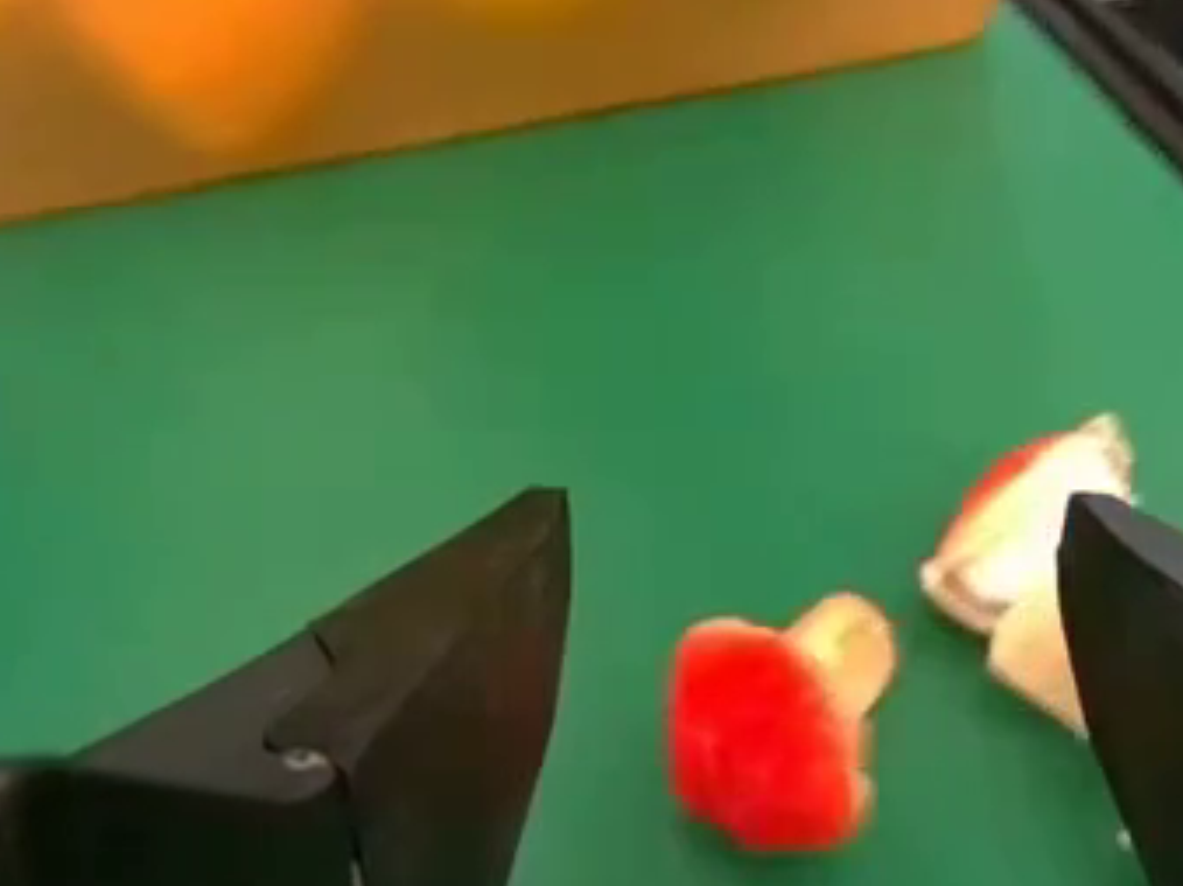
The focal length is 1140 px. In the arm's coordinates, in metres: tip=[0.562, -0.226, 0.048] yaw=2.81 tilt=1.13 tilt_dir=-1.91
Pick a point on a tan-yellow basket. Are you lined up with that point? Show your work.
Tan-yellow basket: at (397, 19)
Where the gripper would land if it went straight down: (808, 696)
Error right in the image ~ -0.069 m
Error up in the image ~ 0.124 m
Image right, in the arm's axes = (cos(yaw), sin(yaw)) = (cos(2.81), sin(2.81)) = (-0.946, 0.326)
Image up, in the arm's axes = (-sin(yaw), cos(yaw)) = (-0.326, -0.946)
Move = error right * image right + error up * image up = -0.069 * (-0.946, 0.326) + 0.124 * (-0.326, -0.946) = (0.025, -0.140) m
Goal = tip + move = (0.562, -0.226) + (0.025, -0.140) = (0.587, -0.366) m
Length of the move = sqrt(0.025**2 + (-0.140)**2) = 0.142 m
Lined up (within 0.02 m)? 0.142 >= 0.02, so no
